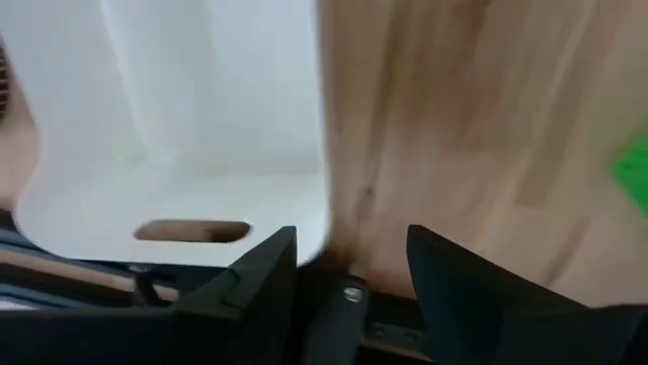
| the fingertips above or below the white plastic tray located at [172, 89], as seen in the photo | Below. |
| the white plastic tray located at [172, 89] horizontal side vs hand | Left. |
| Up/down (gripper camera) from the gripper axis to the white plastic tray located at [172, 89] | Up. |
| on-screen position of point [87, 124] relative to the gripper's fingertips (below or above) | Above. |
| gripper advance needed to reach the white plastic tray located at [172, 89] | 4.1 inches. |
